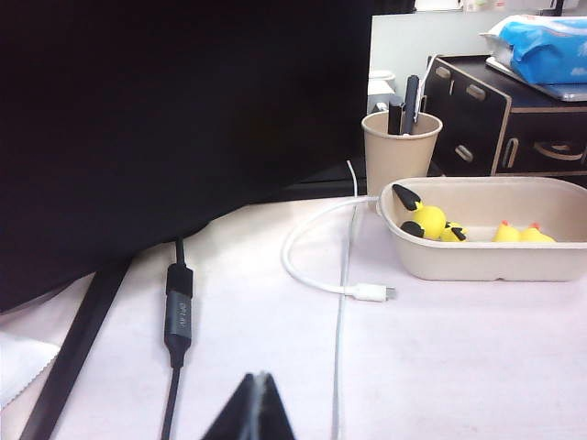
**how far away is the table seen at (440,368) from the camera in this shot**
27.0 cm

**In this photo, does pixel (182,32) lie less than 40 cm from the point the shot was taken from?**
yes

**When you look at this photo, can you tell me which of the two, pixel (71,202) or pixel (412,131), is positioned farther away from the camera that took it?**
pixel (412,131)

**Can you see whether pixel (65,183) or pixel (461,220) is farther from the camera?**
pixel (461,220)

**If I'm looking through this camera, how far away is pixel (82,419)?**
24.7 cm

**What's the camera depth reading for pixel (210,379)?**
26.8 cm

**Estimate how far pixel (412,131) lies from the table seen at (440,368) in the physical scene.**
24.4 cm

